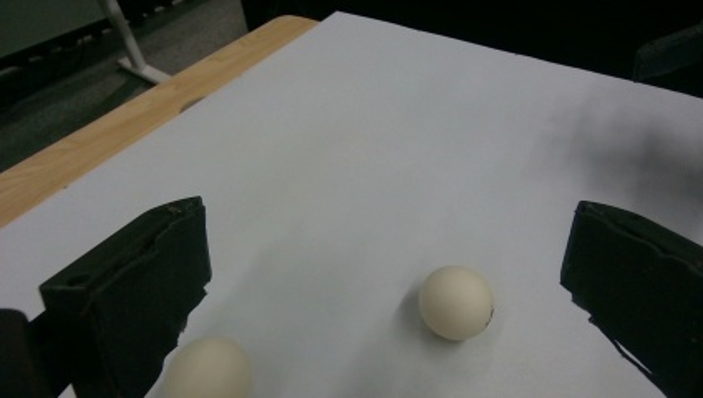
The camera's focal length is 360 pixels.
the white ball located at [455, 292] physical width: 3.6 cm
